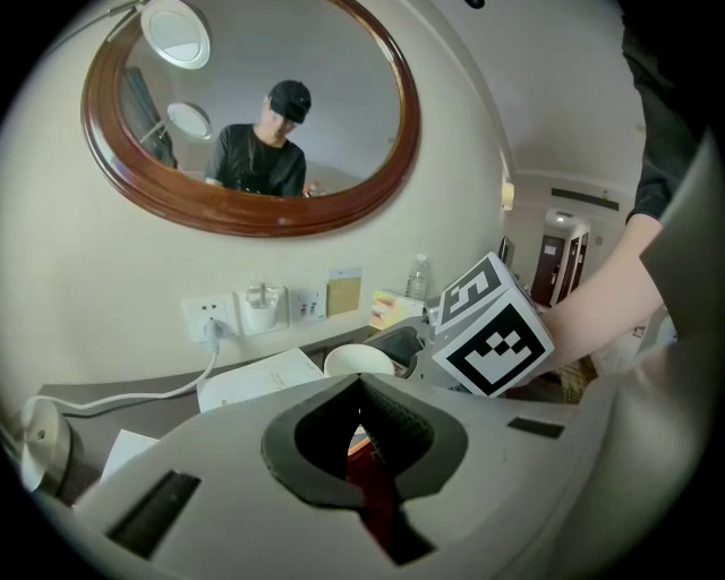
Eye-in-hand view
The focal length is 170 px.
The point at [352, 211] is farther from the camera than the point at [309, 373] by 5.6 centimeters.
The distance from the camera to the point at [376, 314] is 48.0 centimeters.
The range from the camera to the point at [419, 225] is 55.4 centimeters.
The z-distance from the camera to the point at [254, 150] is 21.2 centimeters.
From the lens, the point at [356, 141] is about 31.4 centimeters away.
